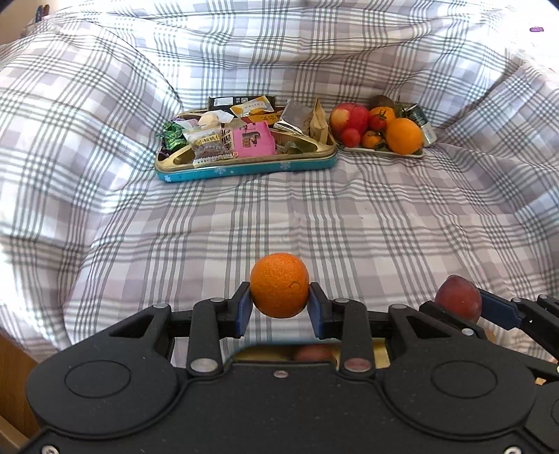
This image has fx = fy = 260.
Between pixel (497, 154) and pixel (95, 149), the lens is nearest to pixel (95, 149).
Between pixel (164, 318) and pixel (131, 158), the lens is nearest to pixel (164, 318).
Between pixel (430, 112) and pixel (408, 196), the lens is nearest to pixel (408, 196).
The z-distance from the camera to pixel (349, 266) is 28.3 centimetres.
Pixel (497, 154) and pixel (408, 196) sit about 24.1 centimetres from each other.
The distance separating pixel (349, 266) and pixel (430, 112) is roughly 44.6 centimetres.
